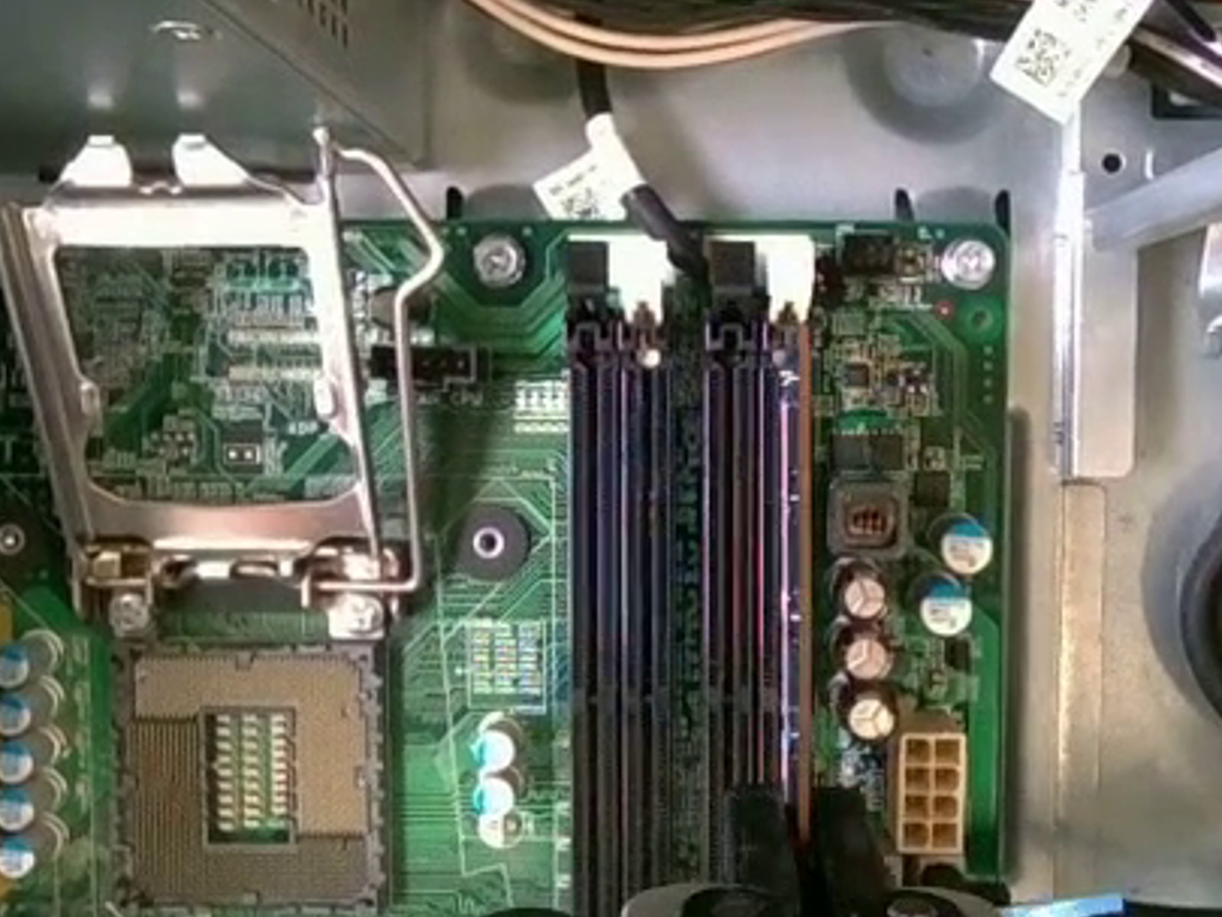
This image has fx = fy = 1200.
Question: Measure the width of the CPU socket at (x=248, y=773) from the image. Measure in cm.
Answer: 4

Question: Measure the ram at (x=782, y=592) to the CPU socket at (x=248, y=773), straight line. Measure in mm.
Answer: 89

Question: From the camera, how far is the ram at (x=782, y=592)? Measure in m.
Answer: 0.17

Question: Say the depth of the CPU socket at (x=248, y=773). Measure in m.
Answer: 0.19

